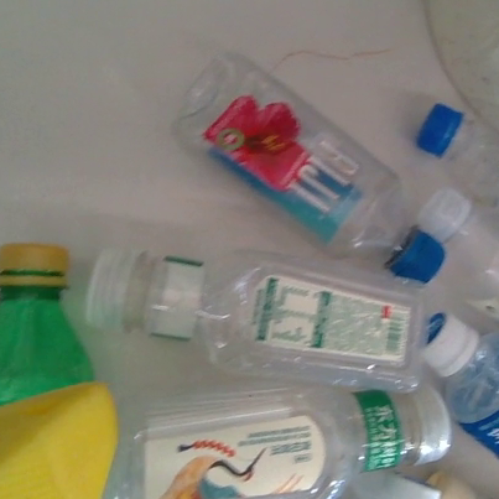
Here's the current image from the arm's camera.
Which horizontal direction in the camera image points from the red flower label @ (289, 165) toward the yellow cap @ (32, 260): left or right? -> left
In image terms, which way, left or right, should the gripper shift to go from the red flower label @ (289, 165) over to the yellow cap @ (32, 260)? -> left
